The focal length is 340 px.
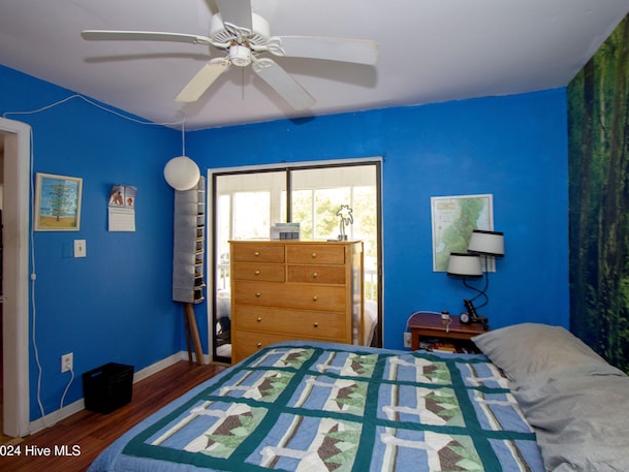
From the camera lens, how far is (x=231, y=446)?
3.79 feet

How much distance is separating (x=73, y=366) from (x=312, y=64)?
2.86 meters

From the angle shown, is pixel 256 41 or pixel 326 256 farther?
pixel 326 256

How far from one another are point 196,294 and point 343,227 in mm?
1666

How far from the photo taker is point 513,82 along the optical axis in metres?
2.47

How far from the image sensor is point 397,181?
3.00 meters

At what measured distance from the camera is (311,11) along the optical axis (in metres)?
1.65

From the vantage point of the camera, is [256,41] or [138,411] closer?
[256,41]

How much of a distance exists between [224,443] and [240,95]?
95.3 inches

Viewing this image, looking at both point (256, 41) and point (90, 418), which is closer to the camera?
point (256, 41)

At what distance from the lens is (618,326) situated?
1866 millimetres

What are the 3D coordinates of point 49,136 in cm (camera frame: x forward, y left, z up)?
(241, 192, 72)

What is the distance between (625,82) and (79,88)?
3.53 meters

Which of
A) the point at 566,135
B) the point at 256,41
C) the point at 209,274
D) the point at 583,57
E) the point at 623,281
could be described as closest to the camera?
the point at 256,41

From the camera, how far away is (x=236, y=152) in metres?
3.51

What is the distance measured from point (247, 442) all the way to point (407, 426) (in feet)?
1.97

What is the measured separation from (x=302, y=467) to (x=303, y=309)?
1806 mm

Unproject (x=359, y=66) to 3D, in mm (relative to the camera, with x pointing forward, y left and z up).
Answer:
(2225, -301, 1124)

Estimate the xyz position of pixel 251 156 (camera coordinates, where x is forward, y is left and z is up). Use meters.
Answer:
(3.46, 0.65, 0.82)

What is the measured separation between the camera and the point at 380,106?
9.75ft

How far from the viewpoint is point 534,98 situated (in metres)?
2.64

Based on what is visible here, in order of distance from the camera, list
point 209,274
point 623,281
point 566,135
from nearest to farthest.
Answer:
point 623,281 → point 566,135 → point 209,274

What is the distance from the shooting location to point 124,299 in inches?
120
